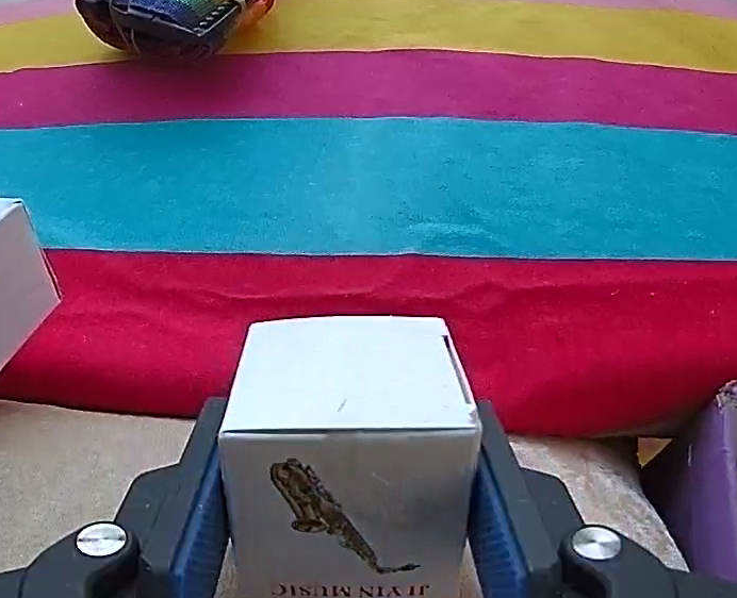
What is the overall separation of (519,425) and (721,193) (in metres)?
0.122

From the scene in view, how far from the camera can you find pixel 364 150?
23.2 cm

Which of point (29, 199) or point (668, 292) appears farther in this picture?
point (29, 199)

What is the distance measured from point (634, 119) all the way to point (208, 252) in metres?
0.171

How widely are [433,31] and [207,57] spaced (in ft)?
0.330

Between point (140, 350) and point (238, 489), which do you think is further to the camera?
point (140, 350)

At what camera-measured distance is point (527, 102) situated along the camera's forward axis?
245mm

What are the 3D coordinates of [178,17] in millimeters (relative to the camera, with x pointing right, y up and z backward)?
(-75, 111, -235)

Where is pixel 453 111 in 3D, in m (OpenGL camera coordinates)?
(0.033, 0.071, -0.242)

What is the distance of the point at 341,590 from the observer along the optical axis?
104 mm

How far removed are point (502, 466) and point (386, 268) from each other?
4.65 inches

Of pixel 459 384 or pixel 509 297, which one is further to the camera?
pixel 509 297

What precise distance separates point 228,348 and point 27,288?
63mm

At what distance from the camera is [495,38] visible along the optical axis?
0.267 meters

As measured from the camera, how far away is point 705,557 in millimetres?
161

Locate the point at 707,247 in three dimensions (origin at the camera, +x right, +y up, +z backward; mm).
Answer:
(118, 16, -206)

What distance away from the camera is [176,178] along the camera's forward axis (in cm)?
22.8

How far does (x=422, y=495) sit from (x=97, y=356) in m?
0.130

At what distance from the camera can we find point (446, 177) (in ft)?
0.737

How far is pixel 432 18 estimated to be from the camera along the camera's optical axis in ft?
0.907

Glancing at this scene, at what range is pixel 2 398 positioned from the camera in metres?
0.183

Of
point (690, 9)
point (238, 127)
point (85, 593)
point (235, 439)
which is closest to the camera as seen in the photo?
point (85, 593)

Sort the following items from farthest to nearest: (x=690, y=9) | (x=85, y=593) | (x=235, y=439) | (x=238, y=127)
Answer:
(x=690, y=9) > (x=238, y=127) > (x=235, y=439) > (x=85, y=593)
